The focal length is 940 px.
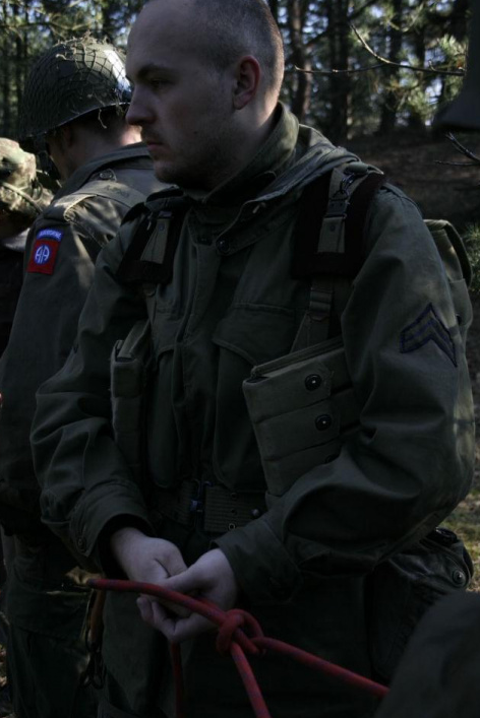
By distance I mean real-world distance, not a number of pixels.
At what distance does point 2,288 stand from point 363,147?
596 inches

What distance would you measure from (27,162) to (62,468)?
229 cm

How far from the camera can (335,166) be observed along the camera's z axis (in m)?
2.04

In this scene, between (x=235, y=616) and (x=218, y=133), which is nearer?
(x=235, y=616)

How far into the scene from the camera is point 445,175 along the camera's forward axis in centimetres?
1514

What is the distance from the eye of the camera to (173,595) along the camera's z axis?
175cm

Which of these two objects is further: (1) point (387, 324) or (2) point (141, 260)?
(2) point (141, 260)

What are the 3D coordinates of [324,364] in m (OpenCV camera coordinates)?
(0.17, 0.01, 1.89)

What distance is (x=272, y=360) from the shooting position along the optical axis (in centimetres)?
197

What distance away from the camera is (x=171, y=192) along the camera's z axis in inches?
91.4

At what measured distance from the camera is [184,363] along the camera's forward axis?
206 centimetres

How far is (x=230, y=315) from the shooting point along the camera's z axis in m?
2.03

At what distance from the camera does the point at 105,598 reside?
8.09 feet

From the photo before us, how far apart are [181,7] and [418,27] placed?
4946 mm

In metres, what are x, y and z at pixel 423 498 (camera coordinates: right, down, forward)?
(0.34, 0.26, 1.76)

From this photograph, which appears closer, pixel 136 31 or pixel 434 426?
pixel 434 426

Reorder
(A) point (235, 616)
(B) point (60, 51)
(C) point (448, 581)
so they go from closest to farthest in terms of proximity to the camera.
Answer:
1. (A) point (235, 616)
2. (C) point (448, 581)
3. (B) point (60, 51)

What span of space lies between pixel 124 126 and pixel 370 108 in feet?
53.0

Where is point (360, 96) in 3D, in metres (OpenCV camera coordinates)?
(1.93, -4.19, 15.08)

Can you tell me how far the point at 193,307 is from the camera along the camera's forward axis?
2081 millimetres

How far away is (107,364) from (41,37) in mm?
10321

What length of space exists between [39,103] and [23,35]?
22.3ft

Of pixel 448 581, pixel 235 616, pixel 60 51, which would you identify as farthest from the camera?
pixel 60 51
